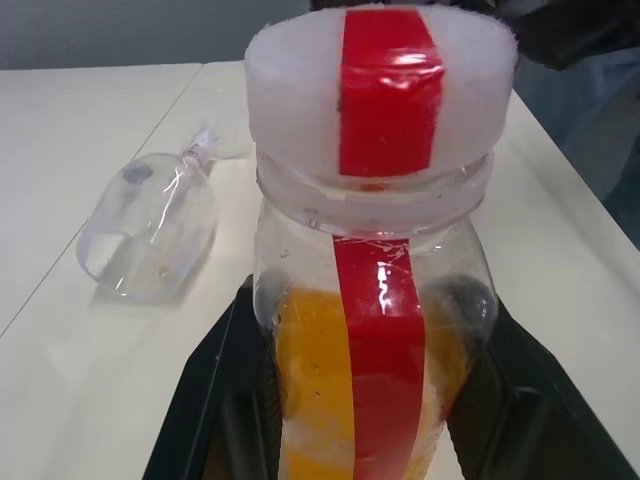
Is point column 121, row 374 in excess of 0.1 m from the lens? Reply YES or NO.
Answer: YES
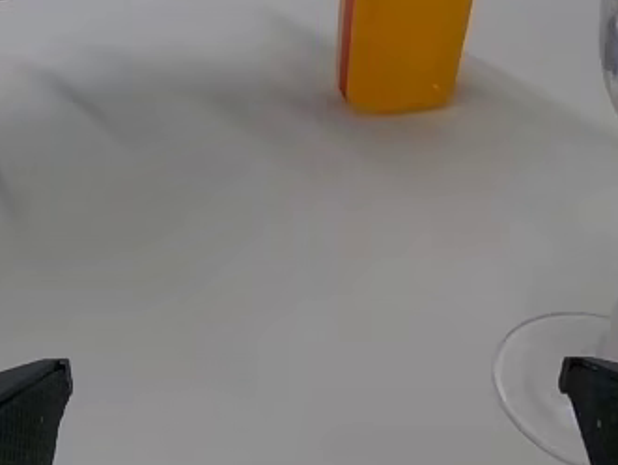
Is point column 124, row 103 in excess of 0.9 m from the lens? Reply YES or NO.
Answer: NO
